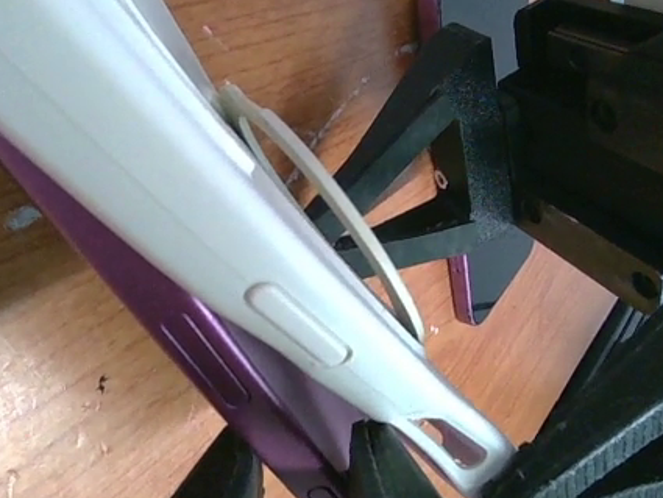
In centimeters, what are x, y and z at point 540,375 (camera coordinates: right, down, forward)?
(12.4, 7.5, 37.3)

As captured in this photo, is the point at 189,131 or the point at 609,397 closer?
the point at 189,131

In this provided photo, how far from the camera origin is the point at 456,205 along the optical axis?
18.7cm

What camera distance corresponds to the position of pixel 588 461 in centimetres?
9.8

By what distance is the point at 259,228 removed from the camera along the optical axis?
0.061 m

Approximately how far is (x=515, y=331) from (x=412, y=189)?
0.144 m

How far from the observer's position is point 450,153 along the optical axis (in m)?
0.175

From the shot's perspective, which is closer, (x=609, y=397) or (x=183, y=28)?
(x=609, y=397)

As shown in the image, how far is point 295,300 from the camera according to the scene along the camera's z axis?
6.8 centimetres

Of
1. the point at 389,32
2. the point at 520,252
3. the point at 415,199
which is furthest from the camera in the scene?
the point at 520,252

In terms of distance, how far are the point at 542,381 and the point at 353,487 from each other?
32.5cm

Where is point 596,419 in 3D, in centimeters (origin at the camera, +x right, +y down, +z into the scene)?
(4.2, 2.7, 10.0)

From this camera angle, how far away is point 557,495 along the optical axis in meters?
0.099

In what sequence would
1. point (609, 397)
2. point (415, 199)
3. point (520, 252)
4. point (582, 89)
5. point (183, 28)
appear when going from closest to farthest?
point (609, 397) < point (183, 28) < point (582, 89) < point (415, 199) < point (520, 252)

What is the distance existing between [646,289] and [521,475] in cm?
7.8

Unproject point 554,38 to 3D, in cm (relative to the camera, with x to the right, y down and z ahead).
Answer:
(5.7, -5.4, 15.9)

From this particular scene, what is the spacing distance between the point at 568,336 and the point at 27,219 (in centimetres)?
37.3

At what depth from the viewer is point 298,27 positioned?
152 millimetres

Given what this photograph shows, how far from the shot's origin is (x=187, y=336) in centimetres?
7.4

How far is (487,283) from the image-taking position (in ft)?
0.856

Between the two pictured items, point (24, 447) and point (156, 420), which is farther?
point (156, 420)

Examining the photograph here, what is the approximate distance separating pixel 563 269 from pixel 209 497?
0.341 metres

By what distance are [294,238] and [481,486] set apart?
0.206ft
